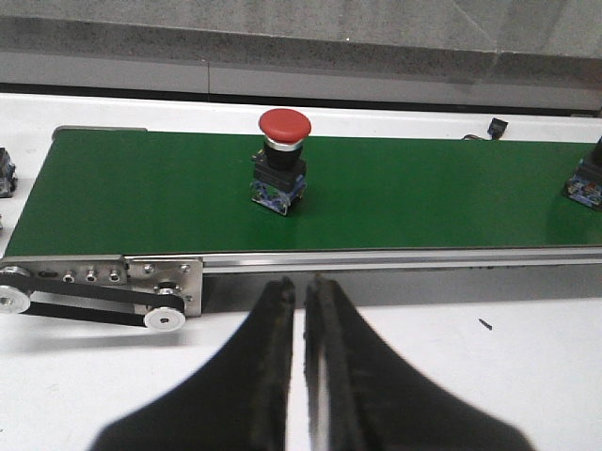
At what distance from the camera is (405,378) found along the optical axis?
0.069 m

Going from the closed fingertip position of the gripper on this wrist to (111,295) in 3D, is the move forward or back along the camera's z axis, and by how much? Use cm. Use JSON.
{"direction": "forward", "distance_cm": 19.5}

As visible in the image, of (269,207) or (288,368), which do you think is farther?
(269,207)

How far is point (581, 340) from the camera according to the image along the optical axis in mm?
410

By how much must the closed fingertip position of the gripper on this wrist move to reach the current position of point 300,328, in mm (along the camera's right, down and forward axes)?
(-1, 67, 264)

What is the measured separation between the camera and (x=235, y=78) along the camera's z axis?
1.973 ft

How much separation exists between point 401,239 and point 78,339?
10.02 inches

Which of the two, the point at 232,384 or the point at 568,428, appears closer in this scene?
the point at 232,384

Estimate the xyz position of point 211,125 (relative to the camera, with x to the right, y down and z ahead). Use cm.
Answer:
(-11.3, -10.1, 57.5)

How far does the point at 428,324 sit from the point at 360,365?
35.1 centimetres

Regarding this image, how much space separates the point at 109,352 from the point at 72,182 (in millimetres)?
134

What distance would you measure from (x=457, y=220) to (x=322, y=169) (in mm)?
125

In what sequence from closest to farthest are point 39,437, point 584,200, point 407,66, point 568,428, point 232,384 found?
1. point 232,384
2. point 39,437
3. point 568,428
4. point 584,200
5. point 407,66

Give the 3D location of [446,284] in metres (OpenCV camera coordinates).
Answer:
(0.136, 0.073, 0.437)

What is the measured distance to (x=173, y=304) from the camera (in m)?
0.325

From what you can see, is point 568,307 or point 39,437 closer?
point 39,437

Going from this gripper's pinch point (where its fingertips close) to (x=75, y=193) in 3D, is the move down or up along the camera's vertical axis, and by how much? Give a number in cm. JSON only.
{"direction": "up", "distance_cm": 4.3}

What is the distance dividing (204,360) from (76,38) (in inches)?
15.89

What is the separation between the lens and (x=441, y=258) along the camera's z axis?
0.369 m

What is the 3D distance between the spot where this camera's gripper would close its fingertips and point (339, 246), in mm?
239

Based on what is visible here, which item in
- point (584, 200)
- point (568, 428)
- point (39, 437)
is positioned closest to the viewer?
point (39, 437)

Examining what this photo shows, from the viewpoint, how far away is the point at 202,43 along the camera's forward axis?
0.557 m

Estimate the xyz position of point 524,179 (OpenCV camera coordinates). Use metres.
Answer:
(0.216, -0.026, 0.453)

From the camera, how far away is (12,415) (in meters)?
0.299

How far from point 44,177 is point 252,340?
348 mm

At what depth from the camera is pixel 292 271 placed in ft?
1.165

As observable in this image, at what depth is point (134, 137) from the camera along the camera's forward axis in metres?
0.420
